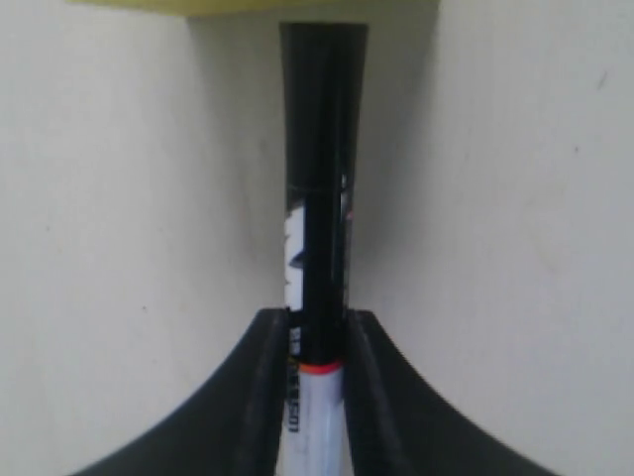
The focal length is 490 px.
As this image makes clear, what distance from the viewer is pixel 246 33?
0.380 ft

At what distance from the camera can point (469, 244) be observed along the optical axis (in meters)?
0.133

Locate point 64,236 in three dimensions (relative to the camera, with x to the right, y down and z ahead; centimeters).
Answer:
(-6.8, 0.6, 13.4)

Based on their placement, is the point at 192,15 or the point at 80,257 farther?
the point at 80,257

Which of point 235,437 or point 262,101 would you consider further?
point 262,101

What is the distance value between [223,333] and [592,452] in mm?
123

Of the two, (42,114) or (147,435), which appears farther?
(42,114)

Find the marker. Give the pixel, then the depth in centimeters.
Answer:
[323,198], 9.4 centimeters

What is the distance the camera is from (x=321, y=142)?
0.090 m

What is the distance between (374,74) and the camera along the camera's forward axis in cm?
11.8

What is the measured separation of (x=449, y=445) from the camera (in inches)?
2.58

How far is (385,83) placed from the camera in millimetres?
119

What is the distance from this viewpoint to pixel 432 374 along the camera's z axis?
148mm

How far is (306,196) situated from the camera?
0.310ft

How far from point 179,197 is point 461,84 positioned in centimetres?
7.7

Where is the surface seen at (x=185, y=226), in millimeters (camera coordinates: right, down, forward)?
(-35, 3, 133)

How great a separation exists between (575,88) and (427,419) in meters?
0.089

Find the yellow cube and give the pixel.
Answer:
(248,7)

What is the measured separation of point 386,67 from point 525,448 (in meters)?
0.126
